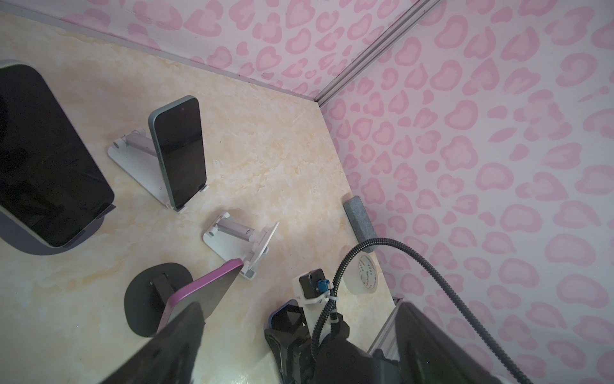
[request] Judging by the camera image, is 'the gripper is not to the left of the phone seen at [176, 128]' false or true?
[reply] true
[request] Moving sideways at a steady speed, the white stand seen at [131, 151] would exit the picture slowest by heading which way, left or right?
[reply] right
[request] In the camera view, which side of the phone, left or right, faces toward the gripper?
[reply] right
